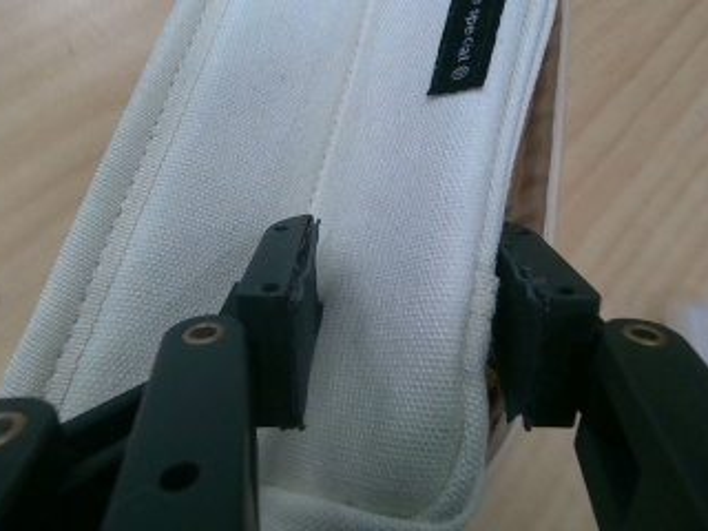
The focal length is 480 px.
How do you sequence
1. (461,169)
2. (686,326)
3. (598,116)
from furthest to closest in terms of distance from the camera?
(598,116) > (686,326) > (461,169)

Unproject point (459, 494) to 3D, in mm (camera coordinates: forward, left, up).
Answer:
(84, -19, -40)

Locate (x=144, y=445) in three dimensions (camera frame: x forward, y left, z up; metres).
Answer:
(0.055, 0.024, -0.020)

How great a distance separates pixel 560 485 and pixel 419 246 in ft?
0.23

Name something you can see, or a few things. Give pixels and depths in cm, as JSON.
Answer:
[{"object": "pencil case", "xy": [341, 200], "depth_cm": 12.0}]

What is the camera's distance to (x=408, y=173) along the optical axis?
0.11 metres

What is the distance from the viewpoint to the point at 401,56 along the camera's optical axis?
12.6 cm

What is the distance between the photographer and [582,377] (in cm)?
7.5

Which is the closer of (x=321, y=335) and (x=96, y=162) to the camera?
(x=321, y=335)

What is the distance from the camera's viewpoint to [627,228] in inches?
5.63

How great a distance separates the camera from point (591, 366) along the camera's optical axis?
74mm

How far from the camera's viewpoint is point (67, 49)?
0.15m

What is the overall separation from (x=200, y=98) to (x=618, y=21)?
0.15 metres

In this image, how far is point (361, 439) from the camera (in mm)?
93

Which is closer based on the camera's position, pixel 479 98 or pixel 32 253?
pixel 479 98

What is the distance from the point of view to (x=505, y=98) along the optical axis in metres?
0.10

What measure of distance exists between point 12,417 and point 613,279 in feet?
0.46

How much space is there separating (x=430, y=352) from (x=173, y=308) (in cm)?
6.0
